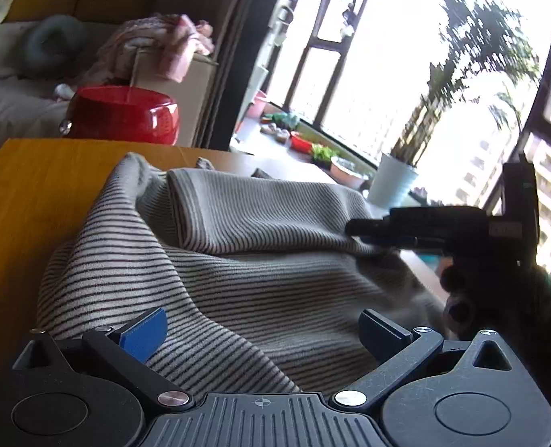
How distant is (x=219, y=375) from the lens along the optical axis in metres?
0.136

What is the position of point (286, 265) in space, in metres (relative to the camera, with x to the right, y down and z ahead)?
(0.008, 0.032, 0.230)

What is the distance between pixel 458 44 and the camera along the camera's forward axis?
1582 mm

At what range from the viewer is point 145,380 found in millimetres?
65

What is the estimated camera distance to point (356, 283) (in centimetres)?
25.8

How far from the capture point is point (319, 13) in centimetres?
308.8

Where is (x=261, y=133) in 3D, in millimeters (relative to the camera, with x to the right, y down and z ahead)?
(-141, -968, 3150)

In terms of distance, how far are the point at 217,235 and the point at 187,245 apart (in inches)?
1.01

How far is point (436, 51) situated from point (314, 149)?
1.458 metres

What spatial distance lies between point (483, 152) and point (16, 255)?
2.381 metres

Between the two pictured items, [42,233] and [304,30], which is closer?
[42,233]

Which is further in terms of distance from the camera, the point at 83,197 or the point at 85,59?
the point at 85,59

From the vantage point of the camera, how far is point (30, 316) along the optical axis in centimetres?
13.2

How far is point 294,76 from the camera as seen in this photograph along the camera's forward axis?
361.8 centimetres

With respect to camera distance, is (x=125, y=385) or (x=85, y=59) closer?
(x=125, y=385)

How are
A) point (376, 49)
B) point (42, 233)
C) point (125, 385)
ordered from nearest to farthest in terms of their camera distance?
point (125, 385), point (42, 233), point (376, 49)

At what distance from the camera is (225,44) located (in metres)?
0.972

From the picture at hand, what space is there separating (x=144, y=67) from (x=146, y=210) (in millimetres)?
713

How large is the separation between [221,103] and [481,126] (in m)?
1.791

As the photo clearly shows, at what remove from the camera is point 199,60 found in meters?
0.790

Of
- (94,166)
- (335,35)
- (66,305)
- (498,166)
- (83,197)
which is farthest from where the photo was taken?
(335,35)

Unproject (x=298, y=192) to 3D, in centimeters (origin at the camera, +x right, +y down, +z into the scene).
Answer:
(2.4, -3.3, 32.2)

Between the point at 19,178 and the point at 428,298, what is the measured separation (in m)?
0.451
